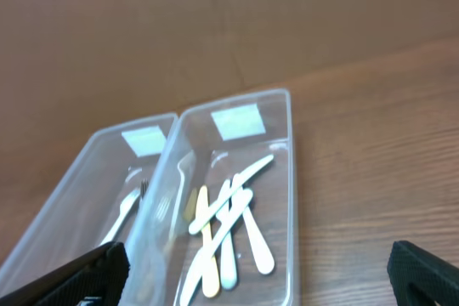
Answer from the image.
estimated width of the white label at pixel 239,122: 0.080 m
